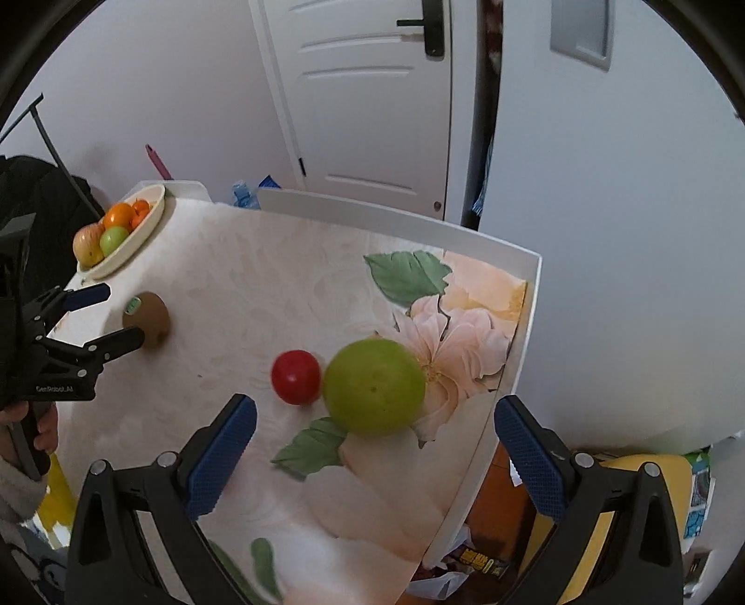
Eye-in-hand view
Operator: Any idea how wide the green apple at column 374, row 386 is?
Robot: 50 mm
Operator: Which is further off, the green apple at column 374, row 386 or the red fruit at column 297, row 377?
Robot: the red fruit
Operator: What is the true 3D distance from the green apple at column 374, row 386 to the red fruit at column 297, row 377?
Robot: 54 mm
